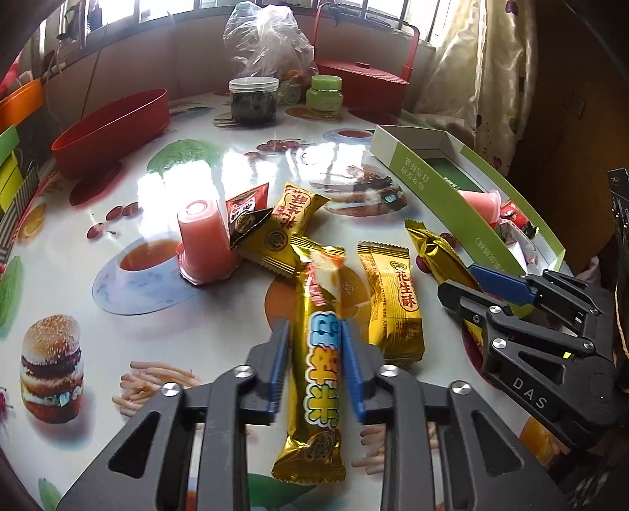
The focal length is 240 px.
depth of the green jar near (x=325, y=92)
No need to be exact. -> 0.30 metres.
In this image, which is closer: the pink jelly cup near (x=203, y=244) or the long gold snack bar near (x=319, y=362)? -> Closer: the long gold snack bar
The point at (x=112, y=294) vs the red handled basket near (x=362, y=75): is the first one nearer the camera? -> Yes
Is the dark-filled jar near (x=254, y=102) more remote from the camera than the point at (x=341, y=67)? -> No
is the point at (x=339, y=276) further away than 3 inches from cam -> Yes
